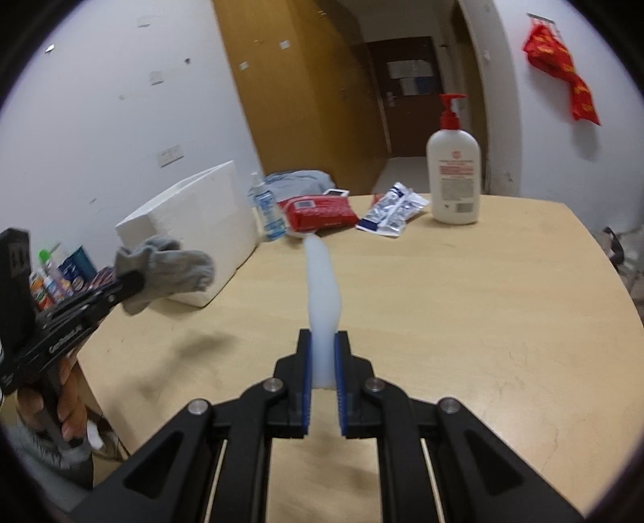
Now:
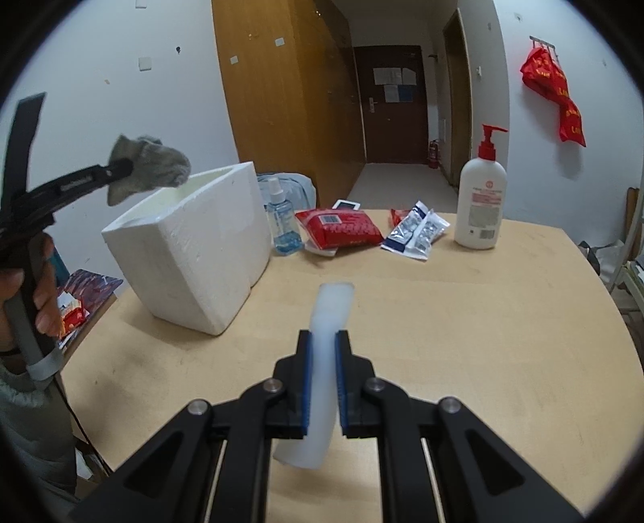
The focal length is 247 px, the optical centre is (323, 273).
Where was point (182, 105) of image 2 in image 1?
[197, 113]
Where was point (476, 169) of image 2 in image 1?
[440, 140]
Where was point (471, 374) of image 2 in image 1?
[415, 345]
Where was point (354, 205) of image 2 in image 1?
[342, 193]
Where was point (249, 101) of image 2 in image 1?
[263, 104]
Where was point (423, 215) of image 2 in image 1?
[401, 195]
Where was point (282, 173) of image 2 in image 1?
[301, 171]
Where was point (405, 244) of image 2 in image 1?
[378, 223]
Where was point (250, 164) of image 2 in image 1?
[231, 162]
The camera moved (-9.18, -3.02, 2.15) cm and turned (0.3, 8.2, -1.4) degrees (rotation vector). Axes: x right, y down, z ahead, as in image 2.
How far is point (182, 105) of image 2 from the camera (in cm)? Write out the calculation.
Match in image 1: (197, 113)
Lens distortion: too large to triangulate
Depth by eye ≈ 102.6 cm
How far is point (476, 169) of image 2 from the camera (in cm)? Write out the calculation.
Match in image 1: (440, 140)
Lens distortion: too large to triangulate
Depth by eye ≈ 27.6 cm
